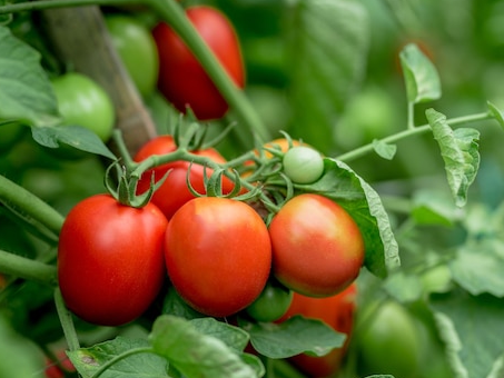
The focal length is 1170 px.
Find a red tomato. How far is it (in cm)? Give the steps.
Location: (110, 259)
Edges: (102, 324), (117, 201)
Apparent size = √((117 - 102)² + (324 - 201)²) = 124 px
Physical size ≈ 6.4 cm
Distance = focal length × physical size / apparent size = 1170 × 6.4 / 124 = 60.4 cm
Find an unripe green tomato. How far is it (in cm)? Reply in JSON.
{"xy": [388, 341], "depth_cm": 81.3}
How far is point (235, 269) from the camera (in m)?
0.595
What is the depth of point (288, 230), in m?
0.614
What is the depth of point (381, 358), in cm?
81.2
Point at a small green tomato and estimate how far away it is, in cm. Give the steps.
Location: (303, 165)
Edges: (284, 159), (324, 169)
Apparent size = √((324 - 284)² + (169 - 159)²) = 41 px
Physical size ≈ 2.2 cm
Distance = focal length × physical size / apparent size = 1170 × 2.2 / 41 = 62.8 cm
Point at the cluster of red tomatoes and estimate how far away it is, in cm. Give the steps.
Location: (205, 245)
Edges: (58, 251), (363, 240)
Apparent size = √((363 - 58)² + (251 - 240)²) = 305 px
Physical size ≈ 15.8 cm
Distance = focal length × physical size / apparent size = 1170 × 15.8 / 305 = 60.6 cm
